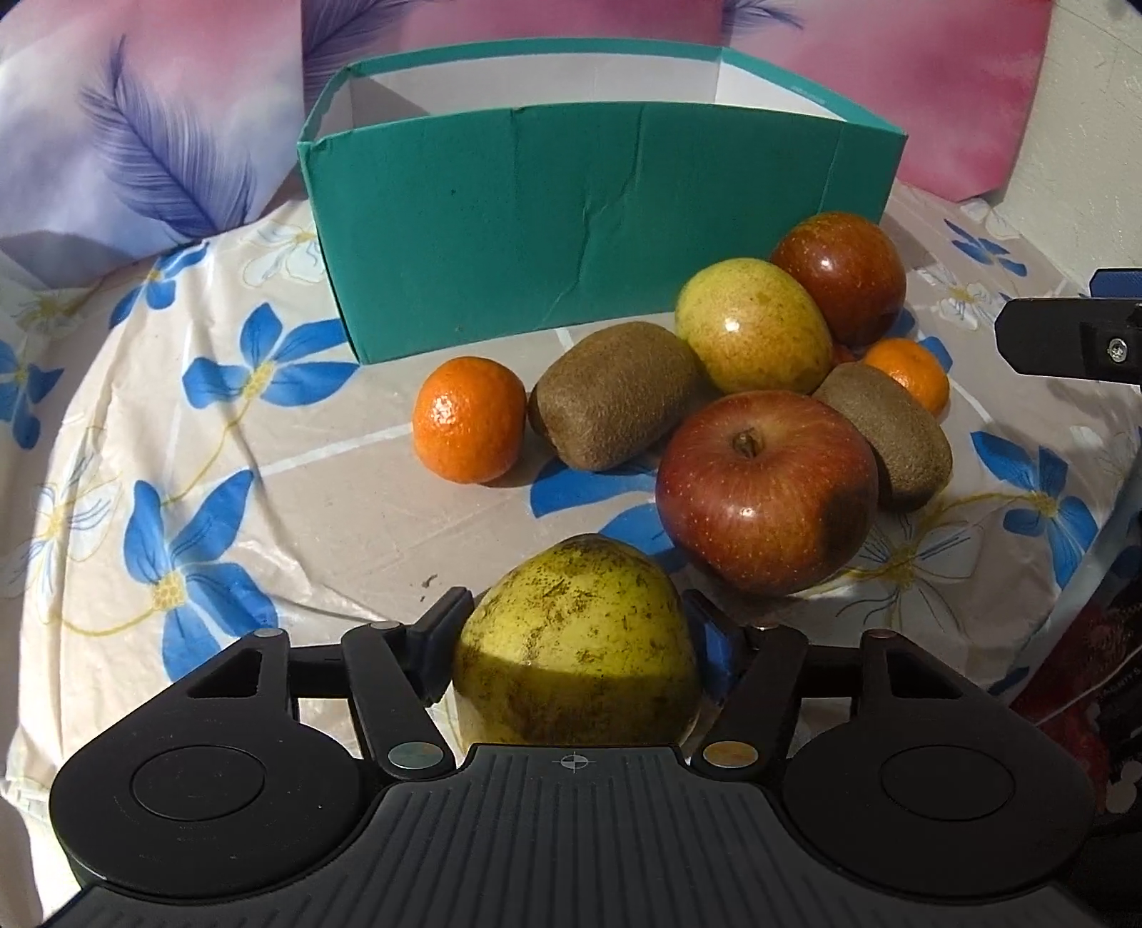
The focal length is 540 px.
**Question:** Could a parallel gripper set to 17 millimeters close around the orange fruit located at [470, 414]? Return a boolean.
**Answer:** false

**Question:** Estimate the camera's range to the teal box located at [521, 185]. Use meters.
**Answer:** 0.180 meters

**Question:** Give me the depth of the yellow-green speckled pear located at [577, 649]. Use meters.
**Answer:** 0.098 meters

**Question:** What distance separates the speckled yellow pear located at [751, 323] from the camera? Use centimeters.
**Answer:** 18.5 centimeters

